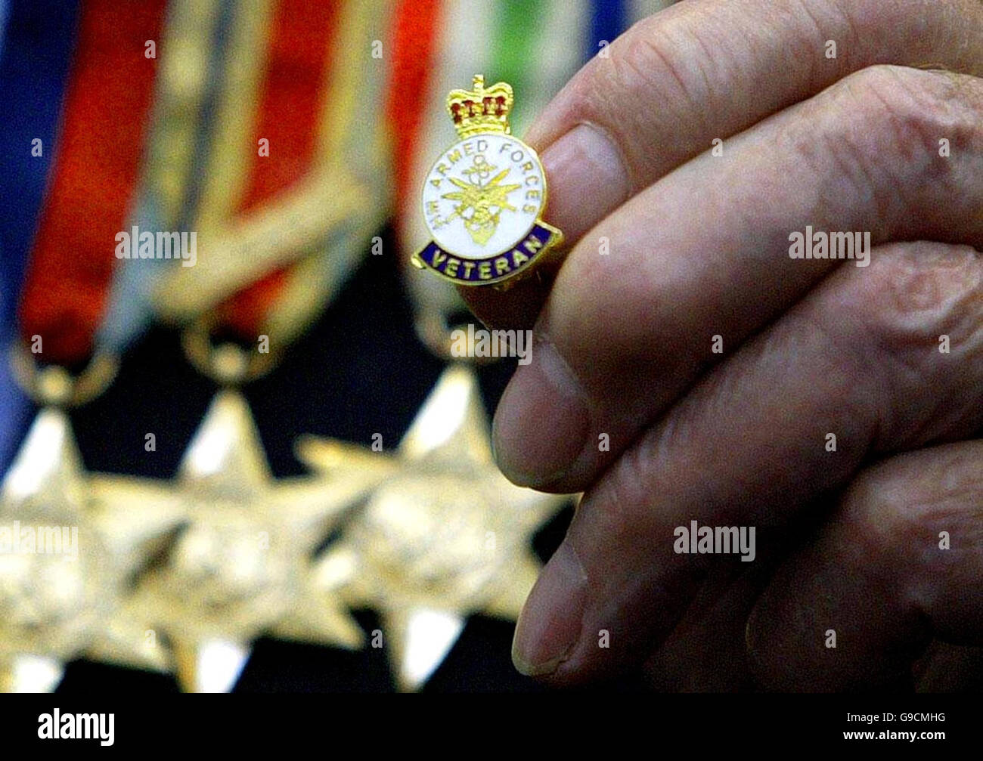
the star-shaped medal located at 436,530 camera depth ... 23.9 cm
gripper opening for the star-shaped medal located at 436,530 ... 4.4 cm
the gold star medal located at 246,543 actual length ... 4.6 cm
